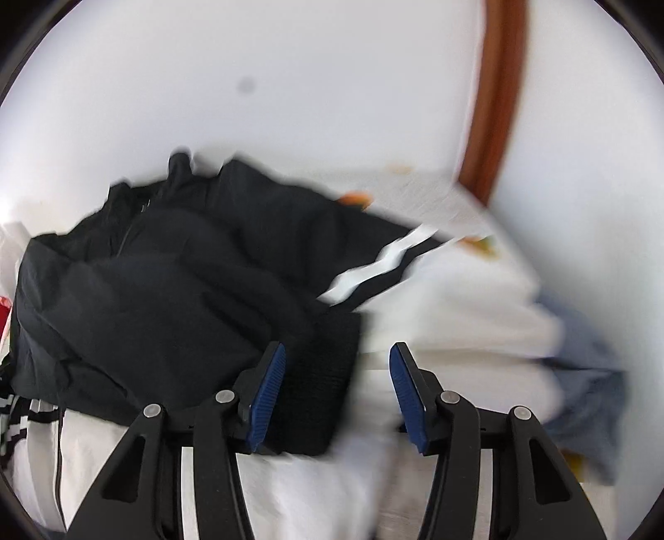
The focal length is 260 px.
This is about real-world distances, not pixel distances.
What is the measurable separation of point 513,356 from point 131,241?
0.407 meters

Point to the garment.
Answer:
(373, 269)

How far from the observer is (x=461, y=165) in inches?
14.88

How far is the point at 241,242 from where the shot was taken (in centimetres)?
21.2

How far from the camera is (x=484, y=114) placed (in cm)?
28.4

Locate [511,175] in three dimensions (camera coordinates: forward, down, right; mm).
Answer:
(307, -164, 274)

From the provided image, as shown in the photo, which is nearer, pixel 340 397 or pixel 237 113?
pixel 340 397

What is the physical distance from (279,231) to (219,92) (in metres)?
0.241

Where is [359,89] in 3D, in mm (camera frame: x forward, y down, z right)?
(282, -263, 31)

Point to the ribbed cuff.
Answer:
(328, 374)

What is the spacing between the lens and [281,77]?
0.252 metres

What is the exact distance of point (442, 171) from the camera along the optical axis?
1.308 feet

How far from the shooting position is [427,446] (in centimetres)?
6.1

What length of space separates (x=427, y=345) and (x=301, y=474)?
0.320 feet

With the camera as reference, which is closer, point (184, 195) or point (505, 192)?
point (184, 195)

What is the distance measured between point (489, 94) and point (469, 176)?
0.154m

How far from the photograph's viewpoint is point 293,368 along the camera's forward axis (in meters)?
0.135

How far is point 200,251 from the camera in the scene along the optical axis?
0.681 feet

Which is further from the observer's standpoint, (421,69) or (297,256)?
(421,69)
